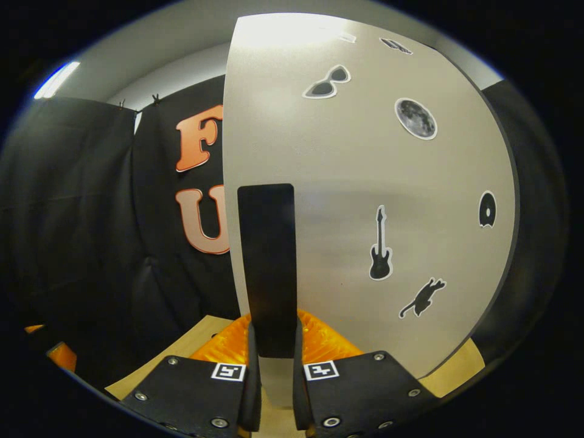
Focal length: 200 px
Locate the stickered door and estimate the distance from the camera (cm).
(399, 176), 15 cm
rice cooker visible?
no
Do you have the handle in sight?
yes
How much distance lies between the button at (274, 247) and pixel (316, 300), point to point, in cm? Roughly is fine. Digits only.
button not visible
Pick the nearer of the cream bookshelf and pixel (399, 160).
not in frame
